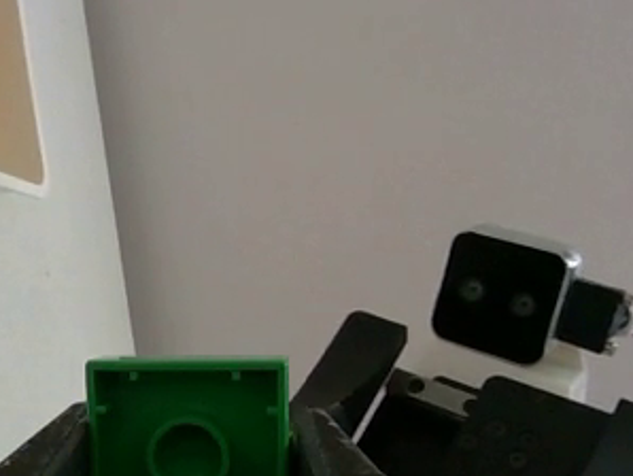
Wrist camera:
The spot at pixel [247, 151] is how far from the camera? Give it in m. 0.818 metres
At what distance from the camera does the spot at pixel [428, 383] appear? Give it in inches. 11.1 inches
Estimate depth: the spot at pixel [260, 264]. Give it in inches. 31.7 inches
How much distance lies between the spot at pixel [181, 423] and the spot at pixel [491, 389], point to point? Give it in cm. 16.1 centimetres
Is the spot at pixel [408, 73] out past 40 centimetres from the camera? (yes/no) yes
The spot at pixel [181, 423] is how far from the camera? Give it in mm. 127 millimetres
